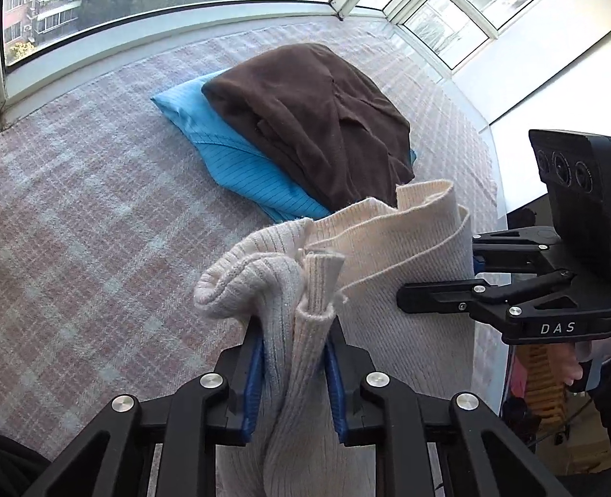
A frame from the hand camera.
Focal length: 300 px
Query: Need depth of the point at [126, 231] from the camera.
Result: Estimated at 6.2 inches.
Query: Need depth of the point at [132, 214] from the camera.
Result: Estimated at 6.4 inches.
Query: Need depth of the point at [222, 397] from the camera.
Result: Estimated at 2.9 inches.
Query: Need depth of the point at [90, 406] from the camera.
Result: Estimated at 4.3 inches.
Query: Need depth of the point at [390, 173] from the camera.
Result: Estimated at 10.9 inches.
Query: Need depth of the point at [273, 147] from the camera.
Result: Estimated at 7.9 inches.
